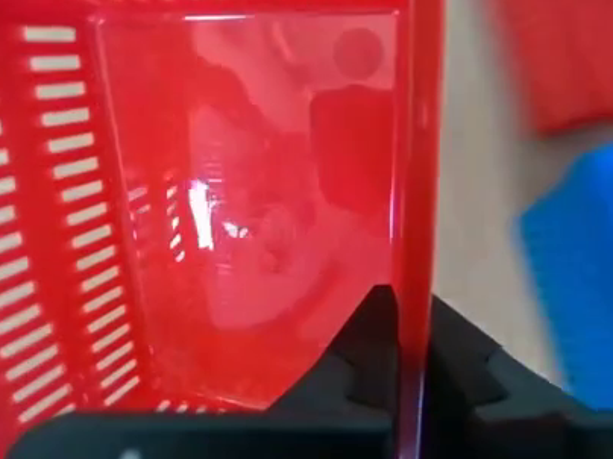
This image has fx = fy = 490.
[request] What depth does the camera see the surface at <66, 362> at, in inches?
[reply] It's 6.9 in away.
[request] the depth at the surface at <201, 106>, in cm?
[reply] The depth is 17.8 cm.
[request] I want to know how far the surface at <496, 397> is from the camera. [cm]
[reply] Estimated at 6.0 cm.
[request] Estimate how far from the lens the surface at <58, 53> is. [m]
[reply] 0.171 m or so.
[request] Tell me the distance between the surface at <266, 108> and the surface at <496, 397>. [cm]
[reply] Somewhere around 13.3 cm.
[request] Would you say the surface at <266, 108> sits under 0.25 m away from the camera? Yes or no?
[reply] yes
